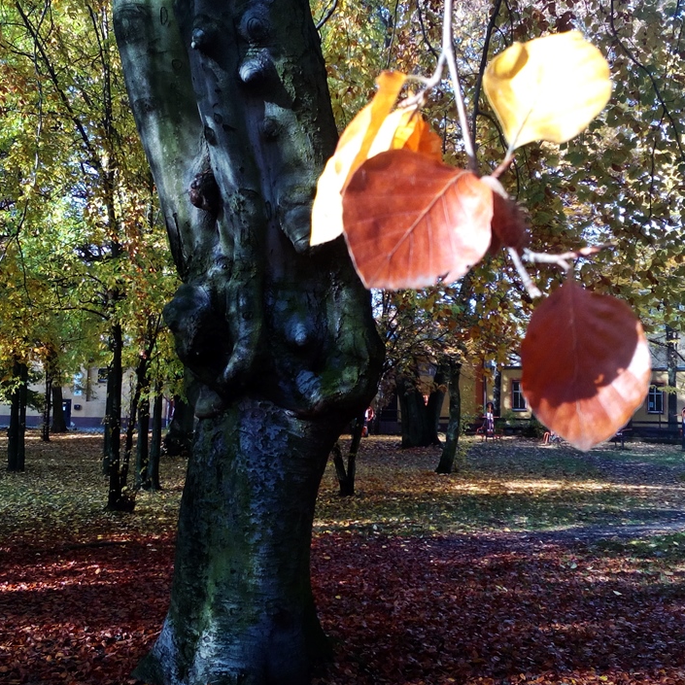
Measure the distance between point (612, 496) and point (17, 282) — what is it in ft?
40.9

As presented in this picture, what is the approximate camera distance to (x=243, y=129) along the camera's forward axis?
11.5 ft

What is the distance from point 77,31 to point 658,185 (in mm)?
8403

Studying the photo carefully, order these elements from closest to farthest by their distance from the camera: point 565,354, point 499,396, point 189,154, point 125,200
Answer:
point 565,354 < point 189,154 < point 125,200 < point 499,396

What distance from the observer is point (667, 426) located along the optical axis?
116ft

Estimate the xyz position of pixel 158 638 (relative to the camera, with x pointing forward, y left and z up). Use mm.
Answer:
(4543, 1092, -1760)

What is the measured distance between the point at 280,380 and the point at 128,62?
1.92m

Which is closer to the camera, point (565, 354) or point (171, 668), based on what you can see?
point (565, 354)

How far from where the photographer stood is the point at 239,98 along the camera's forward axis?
3.50m

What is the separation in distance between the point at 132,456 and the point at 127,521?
29.9ft

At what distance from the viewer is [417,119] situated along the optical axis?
0.57 meters

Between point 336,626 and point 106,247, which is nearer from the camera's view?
point 336,626

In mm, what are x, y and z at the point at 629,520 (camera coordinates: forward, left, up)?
(13044, -4761, -2957)

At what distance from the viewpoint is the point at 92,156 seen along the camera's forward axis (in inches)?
373

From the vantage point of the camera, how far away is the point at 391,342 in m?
14.3

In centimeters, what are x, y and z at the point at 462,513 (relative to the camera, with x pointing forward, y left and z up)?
(1313, -203, -289)

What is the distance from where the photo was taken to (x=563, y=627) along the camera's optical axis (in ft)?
21.2

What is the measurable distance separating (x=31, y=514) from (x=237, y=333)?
31.1ft

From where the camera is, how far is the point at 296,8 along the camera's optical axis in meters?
3.54

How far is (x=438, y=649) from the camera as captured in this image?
5.47 m

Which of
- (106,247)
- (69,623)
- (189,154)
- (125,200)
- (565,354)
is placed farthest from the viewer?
(106,247)

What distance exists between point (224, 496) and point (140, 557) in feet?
16.5

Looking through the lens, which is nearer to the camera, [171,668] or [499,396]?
[171,668]
